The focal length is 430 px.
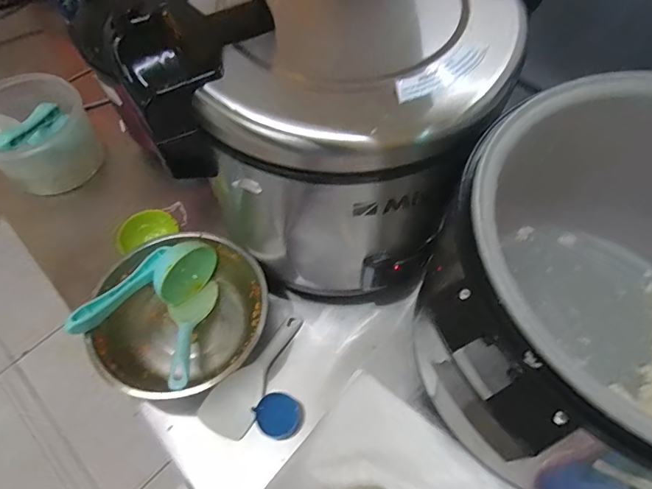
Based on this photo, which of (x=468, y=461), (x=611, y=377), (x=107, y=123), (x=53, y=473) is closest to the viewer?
(x=611, y=377)

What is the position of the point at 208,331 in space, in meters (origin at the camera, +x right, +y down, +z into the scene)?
(-0.172, 0.128, 0.627)

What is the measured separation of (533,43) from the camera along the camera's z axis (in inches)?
29.90

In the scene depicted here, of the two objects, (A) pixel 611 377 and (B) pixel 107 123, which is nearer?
(A) pixel 611 377

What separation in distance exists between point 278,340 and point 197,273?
0.159 meters

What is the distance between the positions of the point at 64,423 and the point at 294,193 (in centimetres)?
135.0

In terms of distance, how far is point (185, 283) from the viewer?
63.6cm

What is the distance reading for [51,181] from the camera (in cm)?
72.6

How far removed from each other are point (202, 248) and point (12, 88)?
49.7 cm

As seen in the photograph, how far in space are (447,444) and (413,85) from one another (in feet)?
1.428

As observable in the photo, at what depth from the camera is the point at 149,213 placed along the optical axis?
680 millimetres

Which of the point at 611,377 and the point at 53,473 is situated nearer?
the point at 611,377

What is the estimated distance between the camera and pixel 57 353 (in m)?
1.478

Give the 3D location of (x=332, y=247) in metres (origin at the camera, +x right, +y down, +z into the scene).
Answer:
(0.012, 0.006, 0.779)

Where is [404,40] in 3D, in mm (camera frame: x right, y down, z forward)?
(125, -326, 686)

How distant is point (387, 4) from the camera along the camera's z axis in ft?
2.078

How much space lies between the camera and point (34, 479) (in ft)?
4.532

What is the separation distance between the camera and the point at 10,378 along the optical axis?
1.446m

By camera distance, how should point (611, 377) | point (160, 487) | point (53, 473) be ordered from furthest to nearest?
point (53, 473) > point (160, 487) > point (611, 377)

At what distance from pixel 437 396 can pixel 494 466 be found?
100mm

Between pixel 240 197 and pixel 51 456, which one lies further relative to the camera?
pixel 51 456

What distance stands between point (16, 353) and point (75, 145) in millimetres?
1109

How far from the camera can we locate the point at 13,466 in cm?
138.9
